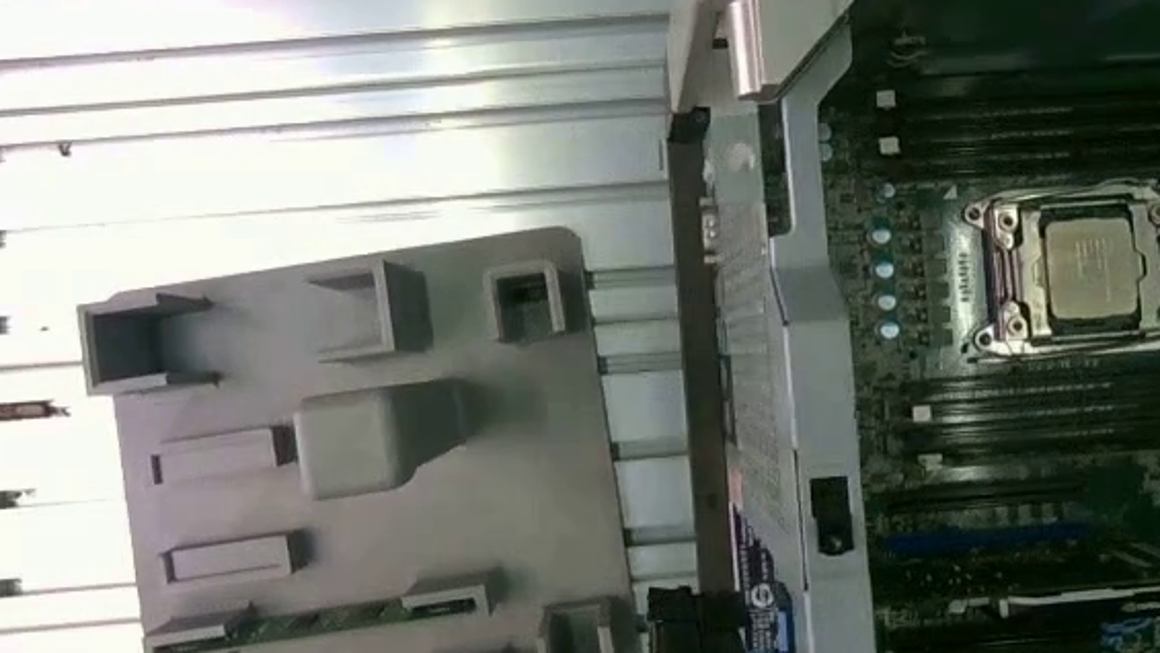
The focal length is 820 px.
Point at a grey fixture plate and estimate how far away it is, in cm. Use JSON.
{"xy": [516, 510], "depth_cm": 36.3}
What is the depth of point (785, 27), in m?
0.212
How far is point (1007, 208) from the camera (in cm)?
35.9
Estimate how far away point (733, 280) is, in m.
0.297
